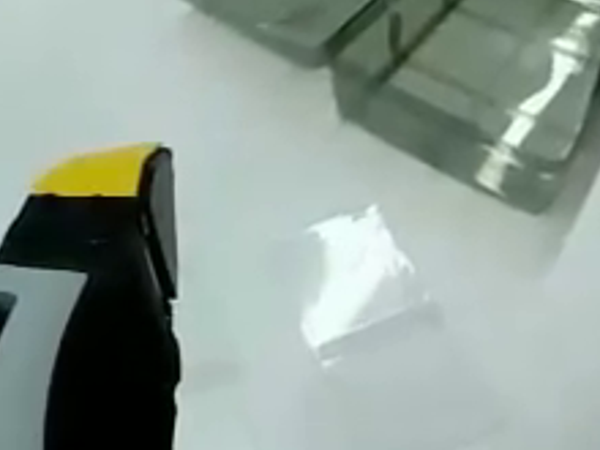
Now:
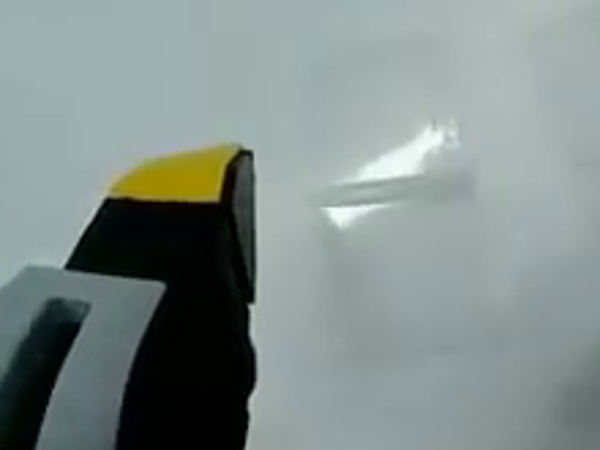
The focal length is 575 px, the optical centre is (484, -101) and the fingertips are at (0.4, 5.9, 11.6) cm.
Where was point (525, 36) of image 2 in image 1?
[270, 260]
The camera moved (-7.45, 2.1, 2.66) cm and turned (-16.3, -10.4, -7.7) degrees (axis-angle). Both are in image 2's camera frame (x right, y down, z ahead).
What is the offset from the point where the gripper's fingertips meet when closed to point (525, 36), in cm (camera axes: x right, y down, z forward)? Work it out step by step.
Same point in image 1: (270, 260)
Lens distortion: too large to triangulate
Depth by eye ≈ 20.6 cm
Right of the camera = (x − centre x) × depth / focal length = (525 − 484) × 20.6 / 575 = 1.5 cm
Down from the camera = (y − centre y) × depth / focal length = (36 − (-101)) × 20.6 / 575 = 4.9 cm
Offset = (right, down, depth) − fingertips = (1.5, 4.9, 20.6) − (0.4, 5.9, 11.6) = (1.1, -1.0, 9.0) cm
Between the fingers? no
